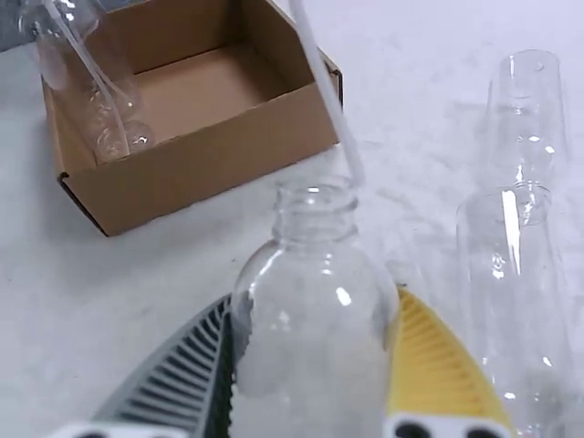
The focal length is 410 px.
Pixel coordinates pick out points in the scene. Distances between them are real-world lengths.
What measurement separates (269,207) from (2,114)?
0.801ft

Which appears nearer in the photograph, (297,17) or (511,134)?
(511,134)

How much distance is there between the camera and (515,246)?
21.7 cm

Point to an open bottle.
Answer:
(310, 274)

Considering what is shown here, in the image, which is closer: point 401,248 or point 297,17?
point 401,248

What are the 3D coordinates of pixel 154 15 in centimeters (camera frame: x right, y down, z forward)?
(-10.5, -15.7, 31.6)

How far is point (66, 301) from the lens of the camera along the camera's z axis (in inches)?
8.73

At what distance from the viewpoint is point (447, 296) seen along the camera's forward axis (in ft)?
0.67

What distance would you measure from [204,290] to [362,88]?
0.19 m

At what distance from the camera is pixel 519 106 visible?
0.28m

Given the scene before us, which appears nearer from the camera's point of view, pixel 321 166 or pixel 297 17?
pixel 321 166

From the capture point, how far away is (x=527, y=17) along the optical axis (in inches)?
13.63

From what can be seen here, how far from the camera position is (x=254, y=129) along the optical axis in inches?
9.32

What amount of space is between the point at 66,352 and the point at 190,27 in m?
0.26

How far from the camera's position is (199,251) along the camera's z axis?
0.763 ft

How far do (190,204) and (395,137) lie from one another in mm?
139

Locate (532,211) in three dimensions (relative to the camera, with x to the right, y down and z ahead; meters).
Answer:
(0.133, -0.005, 0.229)

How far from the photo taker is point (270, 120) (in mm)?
238
